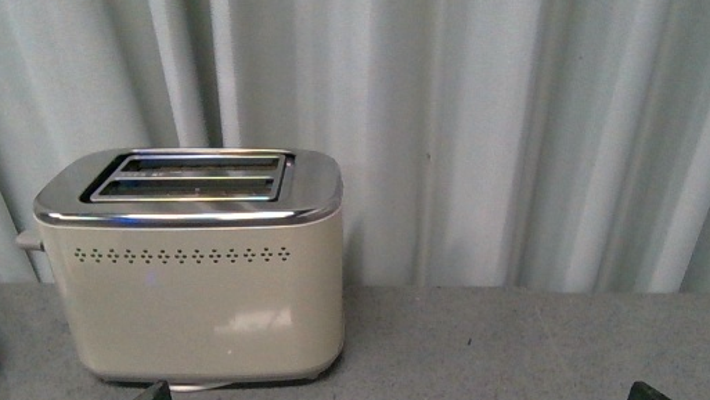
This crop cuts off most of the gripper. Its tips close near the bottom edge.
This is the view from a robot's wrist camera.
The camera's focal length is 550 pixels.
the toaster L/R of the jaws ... Left
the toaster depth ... 43.2 centimeters
